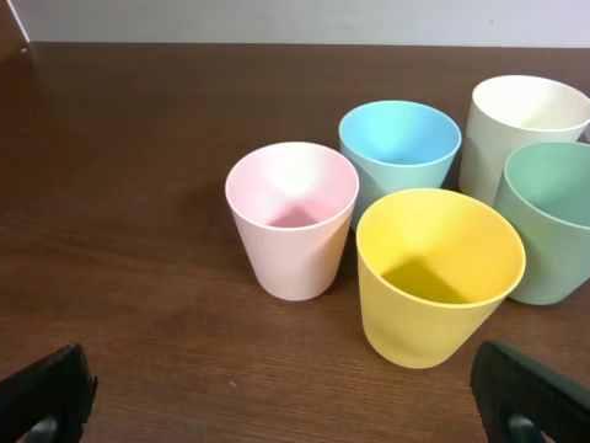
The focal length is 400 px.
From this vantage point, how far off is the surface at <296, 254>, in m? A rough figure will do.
0.22 metres.

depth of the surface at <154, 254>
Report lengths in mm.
305 millimetres.

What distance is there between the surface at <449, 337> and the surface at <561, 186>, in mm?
137 millimetres.

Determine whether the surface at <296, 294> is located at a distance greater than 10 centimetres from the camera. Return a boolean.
True

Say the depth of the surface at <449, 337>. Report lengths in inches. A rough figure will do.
8 inches.

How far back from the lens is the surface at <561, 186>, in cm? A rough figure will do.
25 centimetres.

